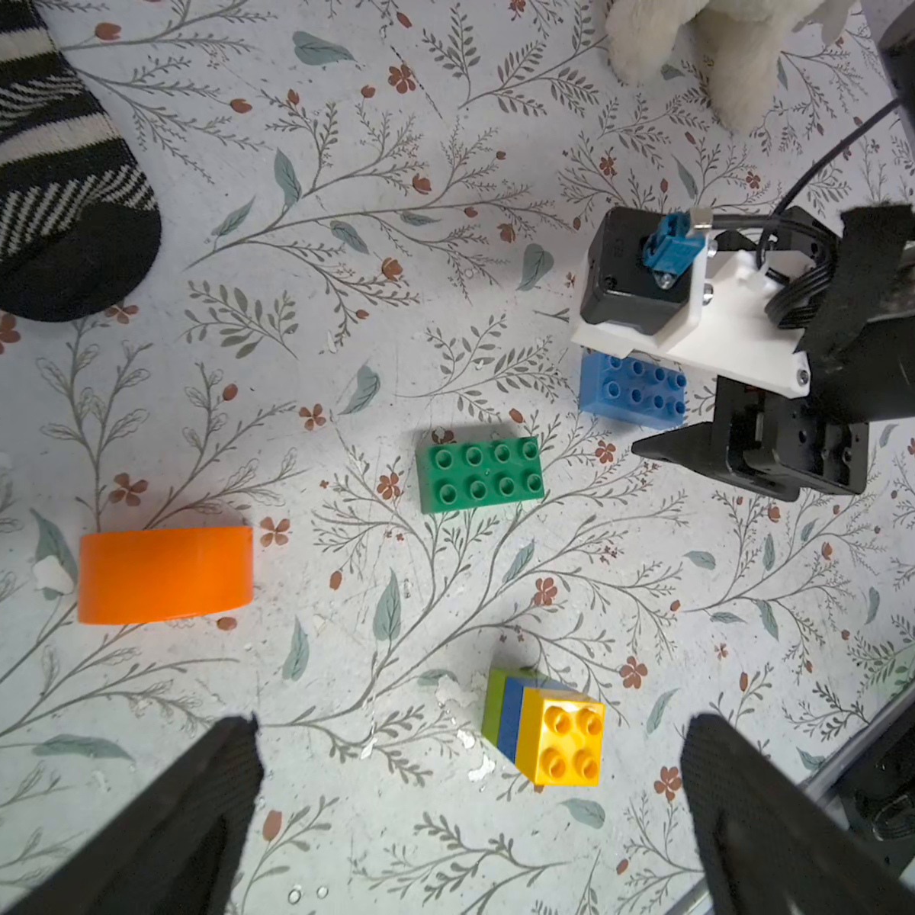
Pointing the fingers straight at the sock calls for a shift of 194mm to the left and 100mm up.
The gripper's remaining advance to be level with the green brick @ column 470, row 474 is 163mm.
Projected onto the approach axis, the distance from the fingertips to the sock comes to 178mm.
To line the gripper up with the green brick @ column 470, row 474, it needs to move 7mm to the left.
